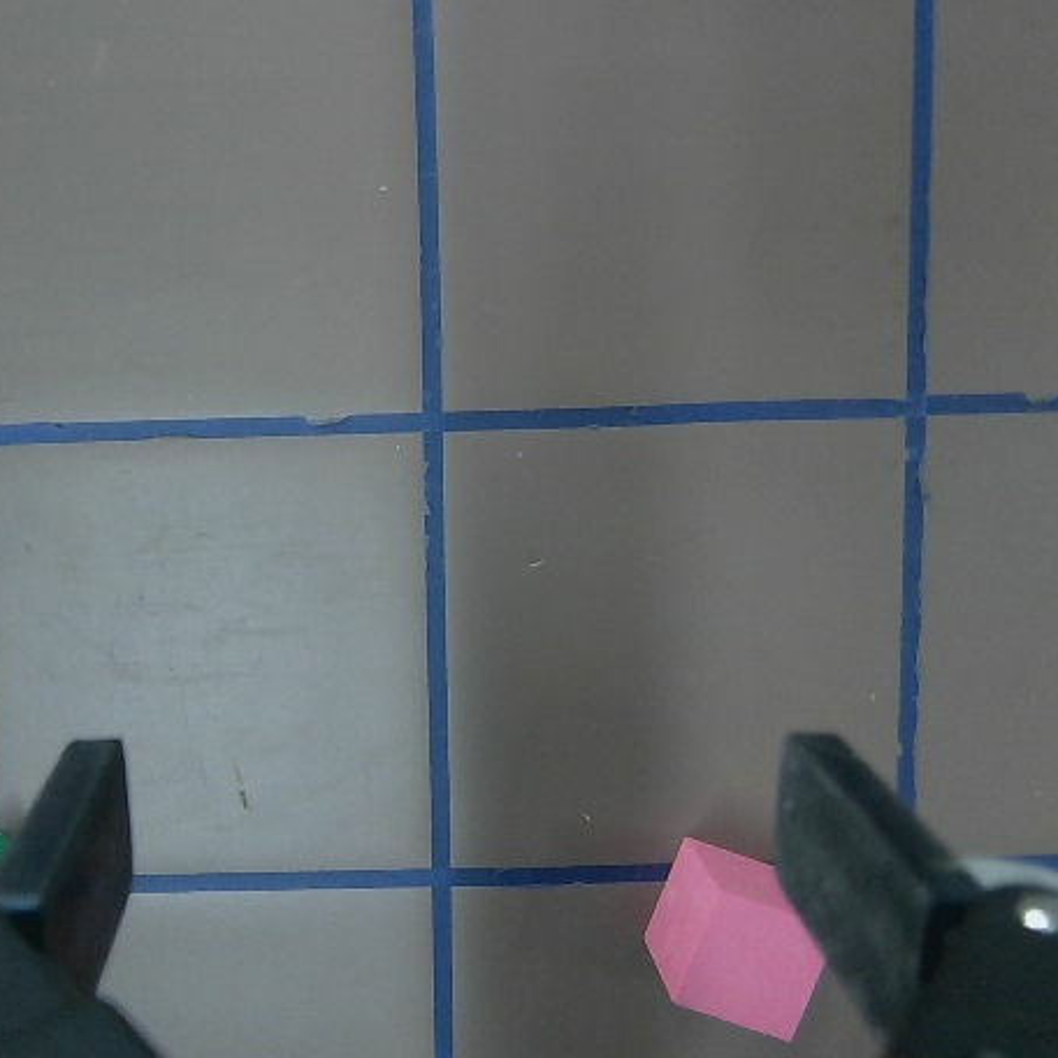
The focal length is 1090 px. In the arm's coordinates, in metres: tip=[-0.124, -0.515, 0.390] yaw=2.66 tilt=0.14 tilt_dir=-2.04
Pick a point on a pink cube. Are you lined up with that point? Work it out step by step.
Pink cube: pixel (738, 959)
Going straight down, the gripper lands at: (416, 519)
Offset right in the picture ≈ 0.147 m
Offset up in the picture ≈ -0.201 m
Picture right, in the arm's axes = (cos(yaw), sin(yaw)) = (cos(2.66), sin(2.66)) = (-0.886, 0.463)
Picture up, in the arm's axes = (-sin(yaw), cos(yaw)) = (-0.463, -0.886)
Move = offset right × picture right + offset up × picture up = 0.147 × (-0.886, 0.463) + (-0.201) × (-0.463, -0.886) = (-0.037, 0.246) m
Target = tip + move = (-0.124, -0.515) + (-0.037, 0.246) = (-0.161, -0.269) m
Length of the move = √((-0.037)² + 0.246²) = 0.249 m
Lined up (within 0.02 m)? 0.249 ≥ 0.02, so no
